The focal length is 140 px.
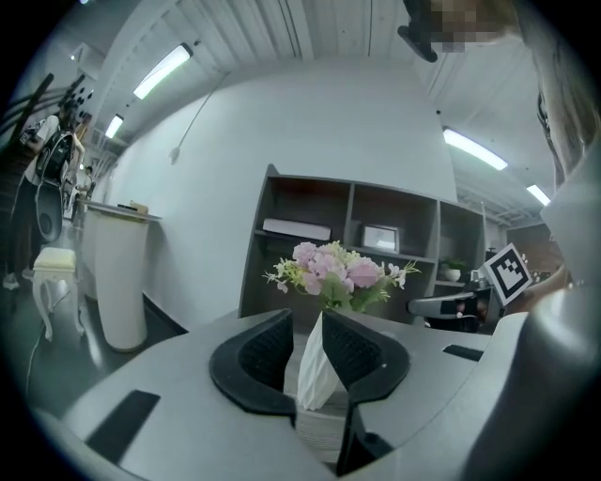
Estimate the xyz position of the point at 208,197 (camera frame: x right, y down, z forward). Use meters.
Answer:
(-0.549, -0.251, 0.728)

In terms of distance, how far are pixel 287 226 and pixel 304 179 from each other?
186 mm

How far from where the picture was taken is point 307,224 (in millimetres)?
426

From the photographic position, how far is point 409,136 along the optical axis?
0.563 m

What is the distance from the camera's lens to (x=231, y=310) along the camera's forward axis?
63.6cm

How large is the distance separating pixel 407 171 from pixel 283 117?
2.498 ft

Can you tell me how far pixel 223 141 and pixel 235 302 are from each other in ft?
3.282

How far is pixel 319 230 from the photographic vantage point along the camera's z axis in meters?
0.417

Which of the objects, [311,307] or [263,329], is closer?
[263,329]

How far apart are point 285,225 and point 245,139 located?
0.708 m

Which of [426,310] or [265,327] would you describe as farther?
[426,310]

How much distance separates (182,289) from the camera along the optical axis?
28.11 inches

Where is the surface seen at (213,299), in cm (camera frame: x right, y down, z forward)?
(-48.1, 32.0, 66.3)

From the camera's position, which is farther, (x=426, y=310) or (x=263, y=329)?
(x=426, y=310)

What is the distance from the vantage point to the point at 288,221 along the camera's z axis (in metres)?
0.434

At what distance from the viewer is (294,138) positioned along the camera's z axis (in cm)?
66.9

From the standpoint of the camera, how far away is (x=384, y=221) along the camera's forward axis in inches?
20.77
